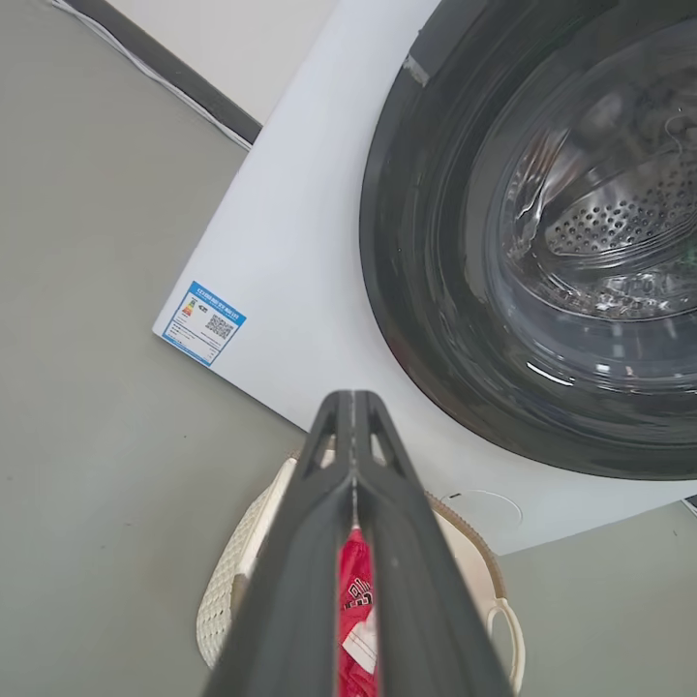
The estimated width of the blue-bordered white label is 6.6 centimeters.
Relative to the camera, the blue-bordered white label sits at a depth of 53.6 centimeters.
